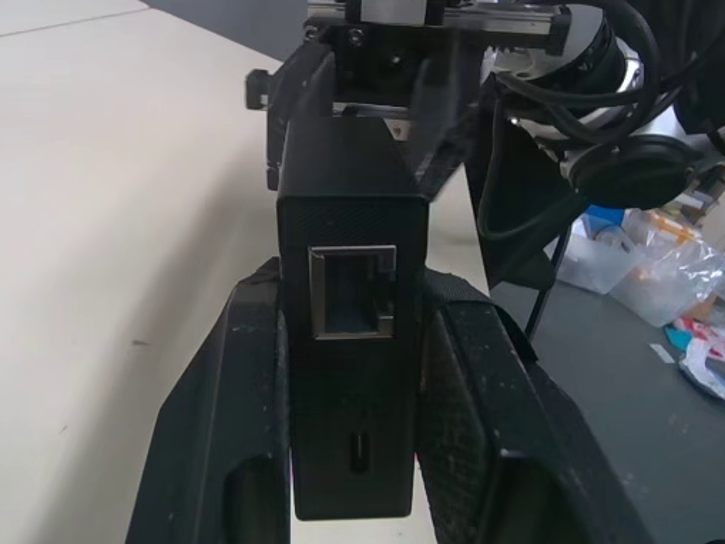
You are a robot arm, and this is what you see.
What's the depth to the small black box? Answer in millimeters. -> Around 78 mm.
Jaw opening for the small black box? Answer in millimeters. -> Around 18 mm.
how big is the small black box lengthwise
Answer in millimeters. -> Around 71 mm.
